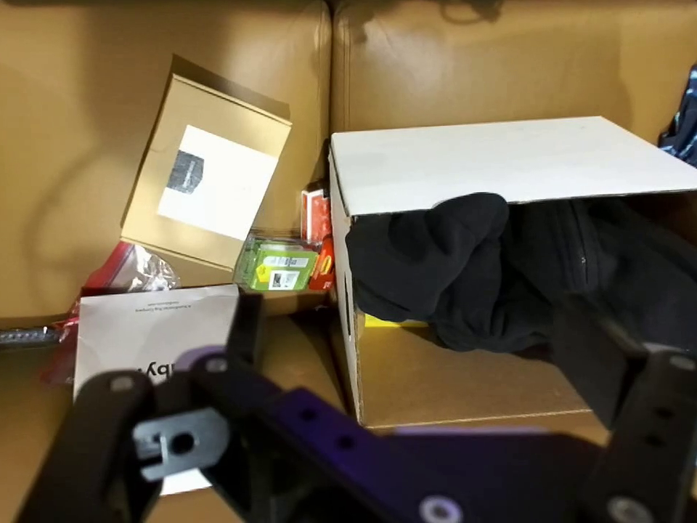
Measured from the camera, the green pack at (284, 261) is 32.3 in away.
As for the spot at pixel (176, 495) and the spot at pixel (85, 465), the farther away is the spot at pixel (176, 495).
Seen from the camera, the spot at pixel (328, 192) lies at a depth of 31.4 in.
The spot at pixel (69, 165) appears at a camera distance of 27.8 in.
